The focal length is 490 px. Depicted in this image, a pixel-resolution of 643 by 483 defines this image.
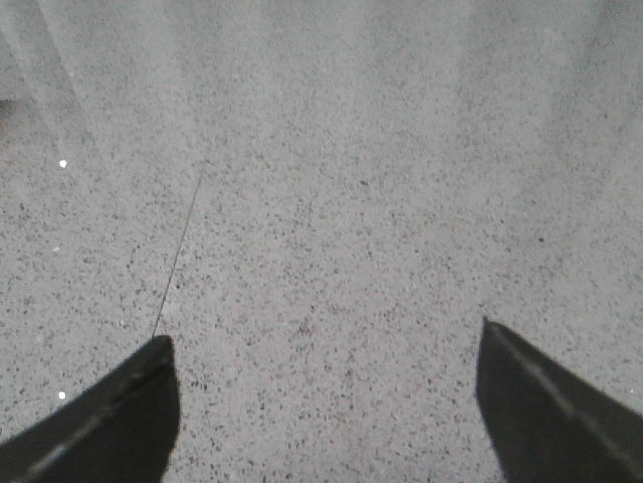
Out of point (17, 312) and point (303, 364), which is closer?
point (303, 364)

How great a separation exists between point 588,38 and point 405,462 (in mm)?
507

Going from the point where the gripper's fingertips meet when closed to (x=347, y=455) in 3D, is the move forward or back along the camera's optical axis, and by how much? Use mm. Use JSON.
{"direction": "forward", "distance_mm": 115}

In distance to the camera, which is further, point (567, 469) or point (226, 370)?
point (226, 370)

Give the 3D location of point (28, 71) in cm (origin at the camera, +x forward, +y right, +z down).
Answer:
(49.3, -28.6, -15.6)

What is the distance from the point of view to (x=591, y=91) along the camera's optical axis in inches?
18.19

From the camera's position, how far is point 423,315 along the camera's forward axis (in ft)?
0.938

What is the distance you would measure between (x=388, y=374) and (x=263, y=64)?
1.160ft

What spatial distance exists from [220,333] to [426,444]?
0.400 feet

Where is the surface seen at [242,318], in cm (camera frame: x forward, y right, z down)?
(28.5, -4.3, 5.1)

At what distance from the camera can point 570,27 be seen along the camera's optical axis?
559mm

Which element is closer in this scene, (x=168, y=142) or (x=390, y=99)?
(x=168, y=142)

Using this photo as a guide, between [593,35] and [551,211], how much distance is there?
0.313m

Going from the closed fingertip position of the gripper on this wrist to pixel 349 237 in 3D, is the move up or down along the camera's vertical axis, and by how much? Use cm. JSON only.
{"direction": "up", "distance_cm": 2.7}

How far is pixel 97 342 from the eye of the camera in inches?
10.79

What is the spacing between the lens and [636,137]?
410 mm

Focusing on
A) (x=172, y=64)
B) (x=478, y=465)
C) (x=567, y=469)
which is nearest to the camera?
(x=567, y=469)

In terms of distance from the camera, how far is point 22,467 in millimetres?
66

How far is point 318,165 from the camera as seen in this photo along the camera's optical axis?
385 mm

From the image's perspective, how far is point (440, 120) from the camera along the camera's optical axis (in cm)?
43.0

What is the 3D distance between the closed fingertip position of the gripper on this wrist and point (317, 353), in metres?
0.156

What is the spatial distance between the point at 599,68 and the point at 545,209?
235 mm

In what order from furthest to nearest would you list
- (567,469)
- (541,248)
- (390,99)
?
(390,99), (541,248), (567,469)

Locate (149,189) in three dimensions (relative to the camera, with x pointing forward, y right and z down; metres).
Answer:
(0.365, -0.124, -0.029)

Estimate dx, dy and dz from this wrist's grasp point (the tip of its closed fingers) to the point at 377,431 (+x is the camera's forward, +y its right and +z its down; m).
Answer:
(0.123, 0.025, 0.065)

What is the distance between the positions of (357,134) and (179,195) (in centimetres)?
15.5

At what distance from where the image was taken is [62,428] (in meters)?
0.077
